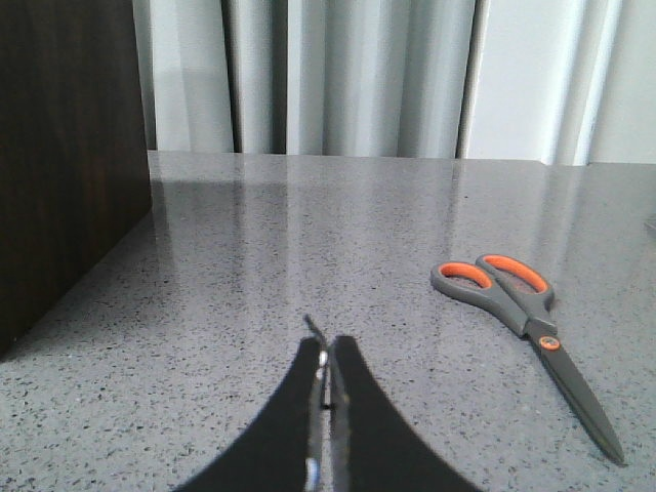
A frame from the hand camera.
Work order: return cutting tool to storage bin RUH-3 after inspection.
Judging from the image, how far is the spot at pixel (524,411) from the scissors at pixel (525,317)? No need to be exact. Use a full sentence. In the real scene, the spot at pixel (524,411) and the scissors at pixel (525,317) are separated by 8 cm, point to point.
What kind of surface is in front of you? A speckled grey surface
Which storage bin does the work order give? RUH-3
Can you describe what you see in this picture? A pair of closed grey and orange scissors lies on a speckled grey surface, with a dark brown panel on the left, pale vertical panels behind, and a dark gripper at the bottom.
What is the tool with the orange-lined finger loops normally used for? Cutting things such as paper
